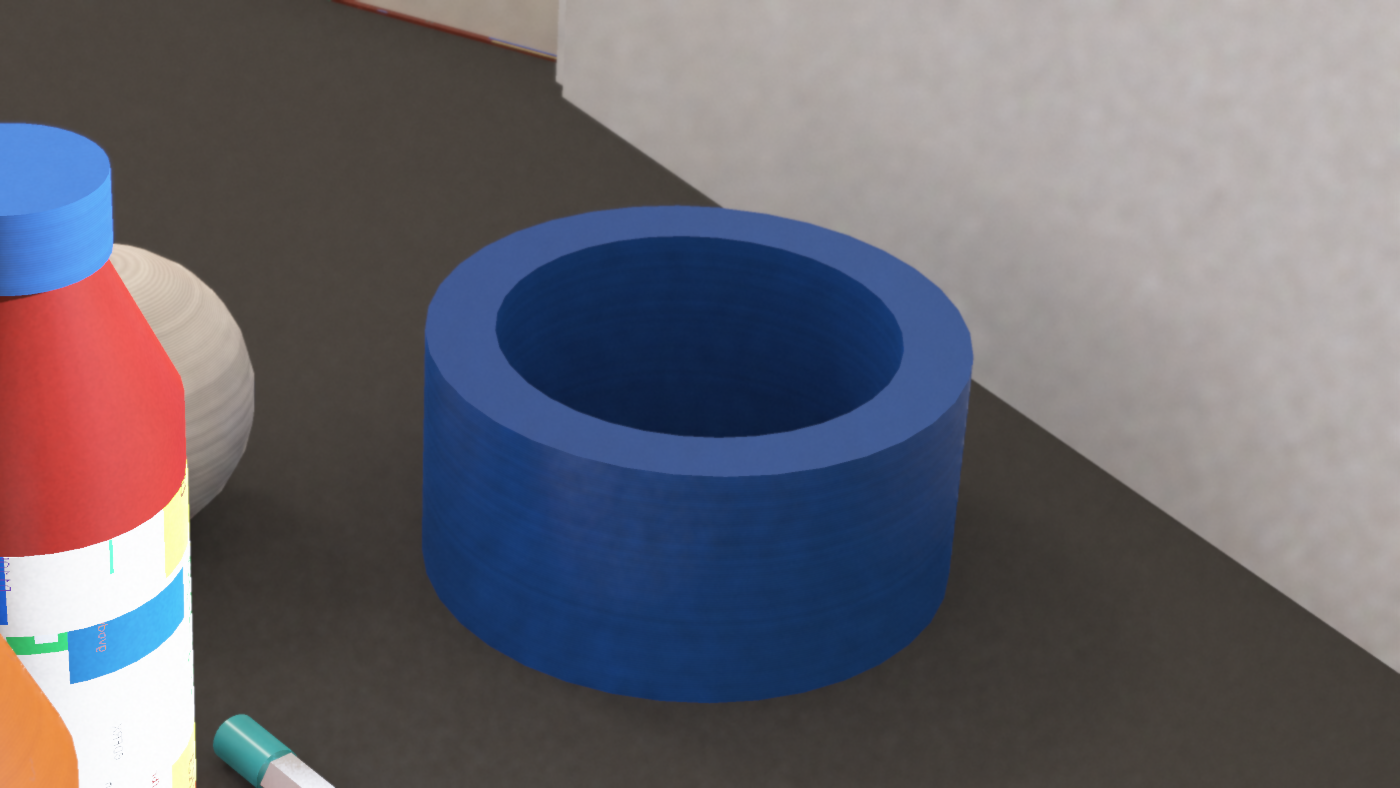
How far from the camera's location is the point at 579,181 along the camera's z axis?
76.5cm

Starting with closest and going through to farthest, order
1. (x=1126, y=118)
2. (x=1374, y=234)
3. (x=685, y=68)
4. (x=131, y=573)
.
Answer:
(x=131, y=573), (x=1374, y=234), (x=1126, y=118), (x=685, y=68)

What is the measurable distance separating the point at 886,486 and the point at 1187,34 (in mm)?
107

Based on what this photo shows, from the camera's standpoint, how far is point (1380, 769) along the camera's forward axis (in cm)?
58.4

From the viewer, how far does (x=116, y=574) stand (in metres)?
0.492

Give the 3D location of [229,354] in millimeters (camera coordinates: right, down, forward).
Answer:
(-87, -7, 605)

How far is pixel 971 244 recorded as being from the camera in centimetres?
68.4

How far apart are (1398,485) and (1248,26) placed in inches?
3.47

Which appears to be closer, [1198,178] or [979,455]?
[1198,178]

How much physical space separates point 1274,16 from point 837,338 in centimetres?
10.7

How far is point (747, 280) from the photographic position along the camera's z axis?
2.116 ft

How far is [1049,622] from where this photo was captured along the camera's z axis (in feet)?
2.027

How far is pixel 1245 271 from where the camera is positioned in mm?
616

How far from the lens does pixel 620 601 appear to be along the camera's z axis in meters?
0.580

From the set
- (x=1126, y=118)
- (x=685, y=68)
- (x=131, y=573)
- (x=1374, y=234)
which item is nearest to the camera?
(x=131, y=573)

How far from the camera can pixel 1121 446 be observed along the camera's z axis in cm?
66.0

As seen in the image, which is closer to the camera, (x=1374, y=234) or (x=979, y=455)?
(x=1374, y=234)

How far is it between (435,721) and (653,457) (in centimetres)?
6.2

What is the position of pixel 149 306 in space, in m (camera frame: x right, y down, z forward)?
(-0.100, -0.016, 0.595)

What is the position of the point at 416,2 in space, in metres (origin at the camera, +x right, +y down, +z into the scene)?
(-0.072, -0.100, 0.836)

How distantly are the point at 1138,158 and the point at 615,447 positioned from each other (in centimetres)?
12.9

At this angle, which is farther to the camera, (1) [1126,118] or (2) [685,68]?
(2) [685,68]

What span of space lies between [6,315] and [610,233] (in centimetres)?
18.7
